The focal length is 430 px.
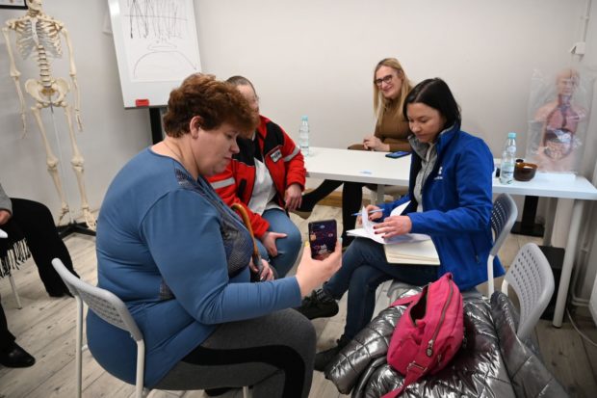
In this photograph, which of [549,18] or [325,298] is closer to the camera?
[325,298]

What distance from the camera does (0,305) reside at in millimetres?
1967

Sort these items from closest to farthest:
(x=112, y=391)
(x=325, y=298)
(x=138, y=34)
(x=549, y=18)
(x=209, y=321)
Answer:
(x=209, y=321)
(x=112, y=391)
(x=325, y=298)
(x=549, y=18)
(x=138, y=34)

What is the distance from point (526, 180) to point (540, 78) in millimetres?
740

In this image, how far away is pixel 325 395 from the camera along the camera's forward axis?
1.71 metres

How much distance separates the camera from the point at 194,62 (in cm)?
386

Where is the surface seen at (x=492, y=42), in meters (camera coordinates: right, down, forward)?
(1.42, -1.14, 3.15)

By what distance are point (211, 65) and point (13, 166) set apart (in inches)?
73.2

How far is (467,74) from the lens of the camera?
3.26 meters

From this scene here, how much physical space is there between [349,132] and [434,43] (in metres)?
0.97

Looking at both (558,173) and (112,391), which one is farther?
(558,173)

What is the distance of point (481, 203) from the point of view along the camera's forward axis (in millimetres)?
1499

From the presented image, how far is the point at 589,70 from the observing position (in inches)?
85.0

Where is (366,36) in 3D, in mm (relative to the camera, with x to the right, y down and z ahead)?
(547, -1312, 3463)

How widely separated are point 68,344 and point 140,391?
1.20 metres

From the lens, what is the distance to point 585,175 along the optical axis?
225 centimetres

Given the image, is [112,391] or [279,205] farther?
[279,205]

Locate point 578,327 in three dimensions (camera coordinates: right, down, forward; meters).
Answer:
(1.38, 0.63, 2.12)

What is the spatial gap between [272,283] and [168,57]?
3.16 metres

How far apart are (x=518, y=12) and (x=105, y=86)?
328 centimetres

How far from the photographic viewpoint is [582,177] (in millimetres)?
2197

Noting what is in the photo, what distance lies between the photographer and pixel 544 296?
1.06 meters

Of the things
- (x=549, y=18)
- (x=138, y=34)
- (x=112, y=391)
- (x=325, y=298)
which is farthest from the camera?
(x=138, y=34)
